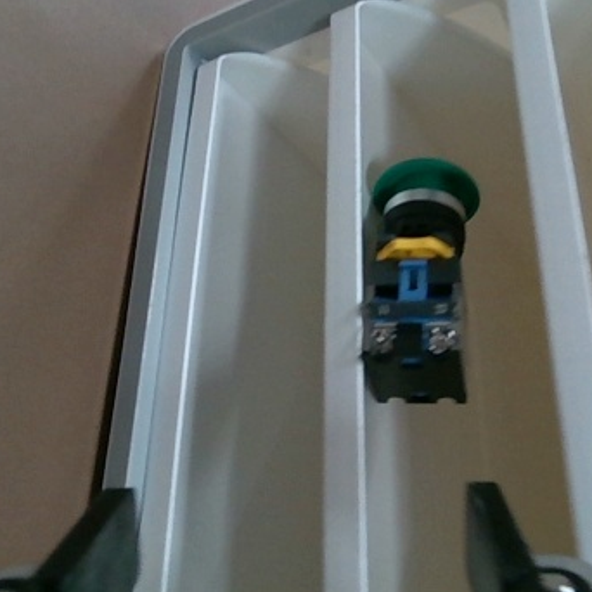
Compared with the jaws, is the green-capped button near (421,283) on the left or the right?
Right!

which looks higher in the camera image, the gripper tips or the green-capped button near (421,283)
In the camera image, the green-capped button near (421,283) appears higher than the gripper tips.

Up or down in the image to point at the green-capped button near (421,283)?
That's a move up.

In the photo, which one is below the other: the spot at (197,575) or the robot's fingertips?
In the photo, the spot at (197,575) is below the robot's fingertips.

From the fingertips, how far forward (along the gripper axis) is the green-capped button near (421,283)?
The green-capped button near (421,283): 2.8 centimeters.

